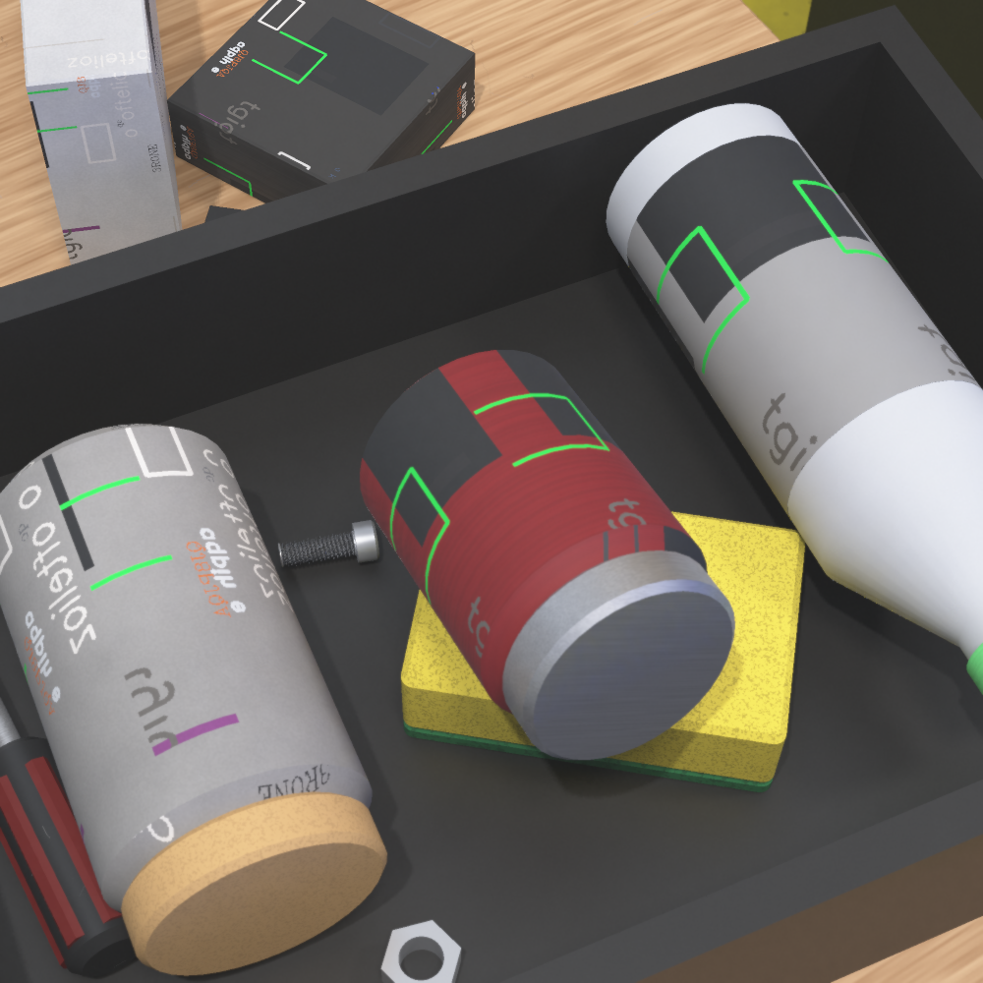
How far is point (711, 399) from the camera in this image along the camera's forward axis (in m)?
0.66

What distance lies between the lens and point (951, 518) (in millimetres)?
544

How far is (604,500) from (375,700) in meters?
0.13

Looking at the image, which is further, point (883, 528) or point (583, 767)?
point (583, 767)

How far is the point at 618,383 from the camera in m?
0.66

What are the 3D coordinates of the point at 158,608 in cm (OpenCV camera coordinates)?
(-8.6, 3.0, 52.3)

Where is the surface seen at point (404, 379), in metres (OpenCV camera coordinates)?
(-0.028, -0.036, 0.660)

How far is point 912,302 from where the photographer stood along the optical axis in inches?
23.09

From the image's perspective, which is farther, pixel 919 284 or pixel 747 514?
pixel 919 284

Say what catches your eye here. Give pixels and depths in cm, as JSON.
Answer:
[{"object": "jar", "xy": [182, 701], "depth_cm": 50.9}, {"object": "nut", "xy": [421, 941], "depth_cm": 55.0}]

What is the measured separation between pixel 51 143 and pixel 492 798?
242mm

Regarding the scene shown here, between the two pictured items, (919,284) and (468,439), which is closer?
(468,439)

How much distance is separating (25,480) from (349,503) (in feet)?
0.38

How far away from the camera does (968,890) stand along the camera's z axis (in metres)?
0.54

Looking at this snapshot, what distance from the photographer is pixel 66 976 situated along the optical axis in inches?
21.65

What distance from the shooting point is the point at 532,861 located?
570 mm

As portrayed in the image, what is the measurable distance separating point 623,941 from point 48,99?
306mm

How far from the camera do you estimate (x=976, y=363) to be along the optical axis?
2.157 ft
